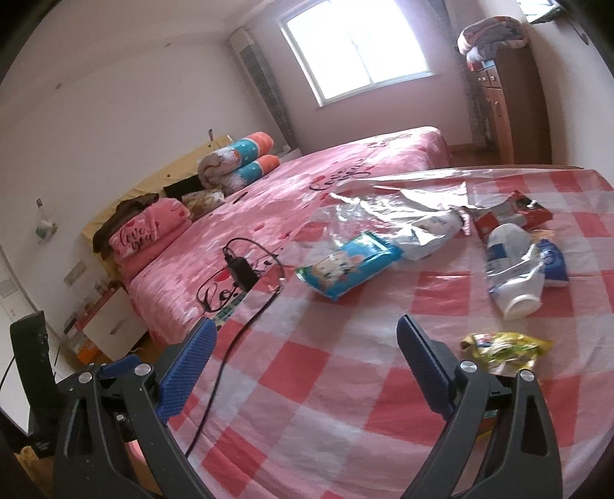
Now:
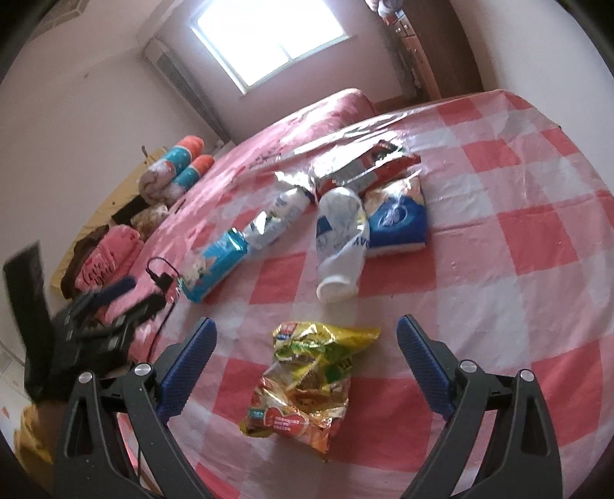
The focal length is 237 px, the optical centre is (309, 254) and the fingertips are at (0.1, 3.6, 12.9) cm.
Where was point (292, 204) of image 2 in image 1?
[451, 225]
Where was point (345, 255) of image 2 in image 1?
[534, 280]
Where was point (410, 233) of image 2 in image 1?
[560, 273]
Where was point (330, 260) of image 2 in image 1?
[518, 281]
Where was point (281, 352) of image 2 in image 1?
[498, 356]
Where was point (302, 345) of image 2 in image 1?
[523, 348]
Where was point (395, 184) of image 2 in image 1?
[540, 232]
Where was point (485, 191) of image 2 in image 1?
[592, 252]
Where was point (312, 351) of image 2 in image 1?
[529, 352]
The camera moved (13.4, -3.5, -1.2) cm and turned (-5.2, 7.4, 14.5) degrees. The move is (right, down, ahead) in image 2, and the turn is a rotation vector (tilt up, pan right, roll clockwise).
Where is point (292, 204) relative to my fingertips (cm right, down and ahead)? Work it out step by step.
Same point in image 1: (451, 225)
Lens distortion: too large to triangulate
Depth by eye ≈ 25.9 cm
Right of the camera = (x - centre x) * depth / focal length = (292 - 309) * 25.9 / 237 = -1.9 cm
Down from the camera = (y - centre y) * depth / focal length = (204 - 254) * 25.9 / 237 = -5.5 cm
Offset = (right, down, depth) - fingertips = (-1.9, -5.5, 25.9) - (0.1, 3.6, 12.9) = (-2.0, -9.1, 13.0) cm
Between the fingers? no
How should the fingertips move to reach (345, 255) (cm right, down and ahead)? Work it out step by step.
Same point in image 1: (534, 280)
Lens distortion: too large to triangulate
Depth by eye ≈ 15.3 cm
Right of the camera = (x - centre x) * depth / focal length = (345 - 309) * 15.3 / 237 = 2.3 cm
Down from the camera = (y - centre y) * depth / focal length = (255 - 254) * 15.3 / 237 = 0.1 cm
Offset = (right, down, depth) - fingertips = (2.3, 0.1, 15.3) - (0.1, 3.6, 12.9) = (2.2, -3.5, 2.4) cm
Between the fingers? no
